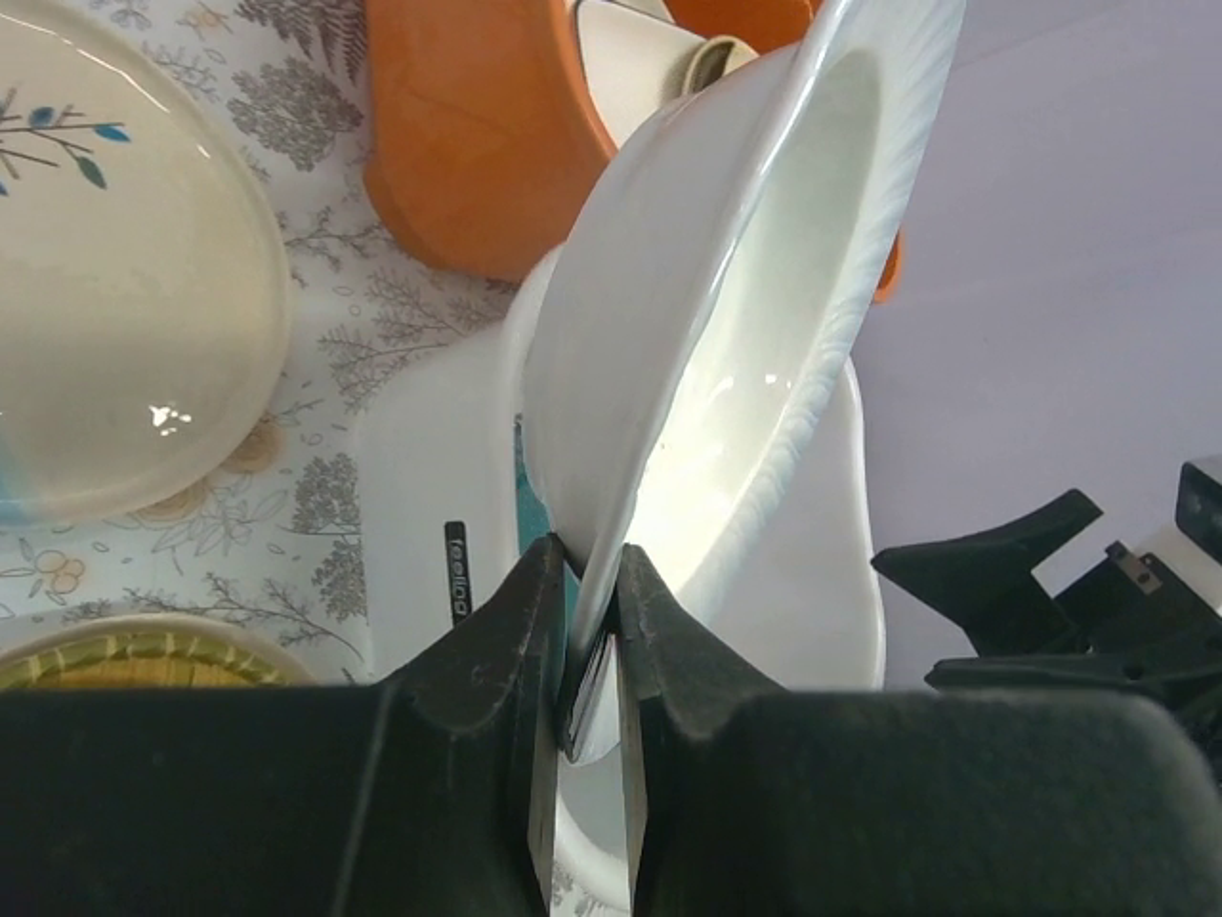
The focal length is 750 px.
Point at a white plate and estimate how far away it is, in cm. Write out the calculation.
Pixel: (146, 314)
Edge pixels: (146, 60), (146, 505)
Size in the image = 505 − 60 = 445 px
Real size ≈ 18.9 cm
Depth = focal length × real size ÷ size in the image = 750 × 18.9 ÷ 445 = 31.9 cm
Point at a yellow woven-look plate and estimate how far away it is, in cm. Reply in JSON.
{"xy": [142, 650], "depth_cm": 27.5}
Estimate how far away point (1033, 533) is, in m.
0.403
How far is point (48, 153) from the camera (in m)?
0.288
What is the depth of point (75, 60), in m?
0.298
